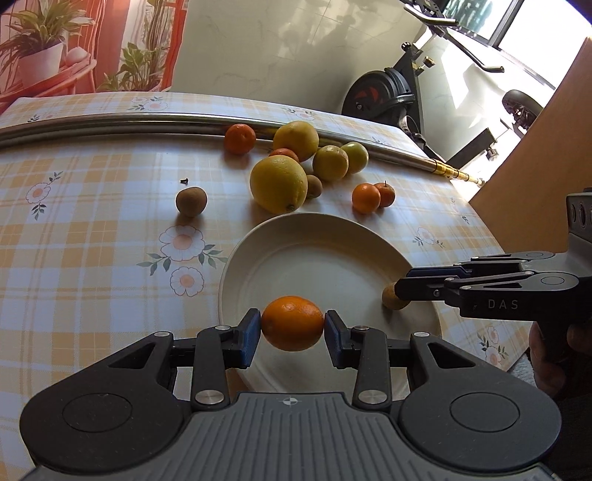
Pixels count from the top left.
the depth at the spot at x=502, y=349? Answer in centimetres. 27.3cm
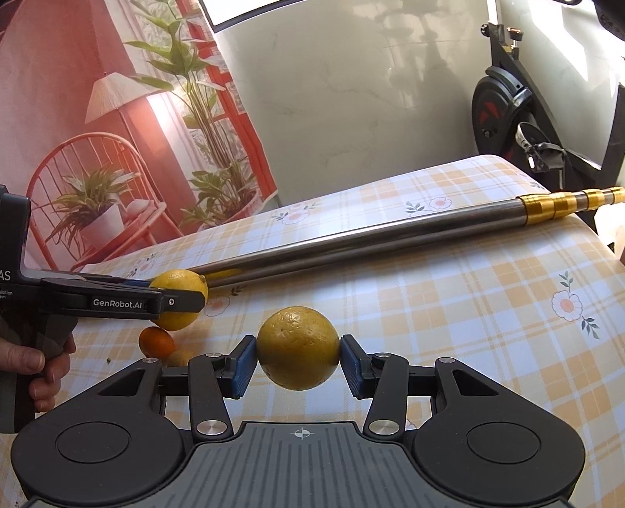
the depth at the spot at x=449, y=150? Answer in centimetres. 126.0cm
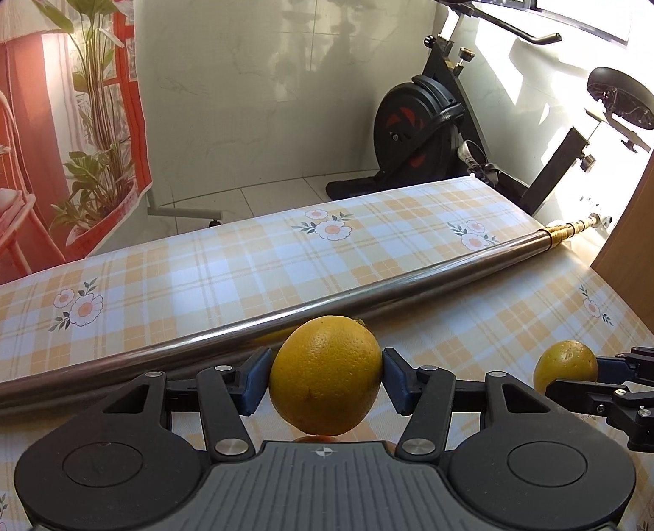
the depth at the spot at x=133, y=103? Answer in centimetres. 74.2cm
